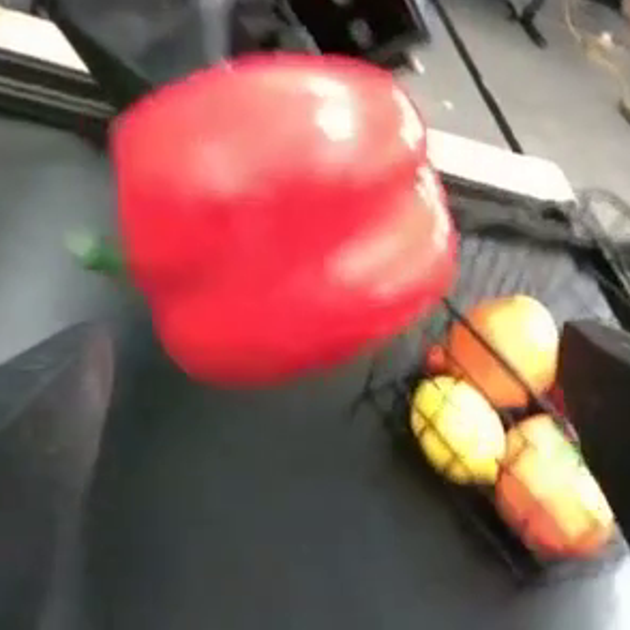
The red pepper at 286,221 measures 71 mm across.
The distance from the camera to the red pepper at 286,221 comes out to 145 mm.
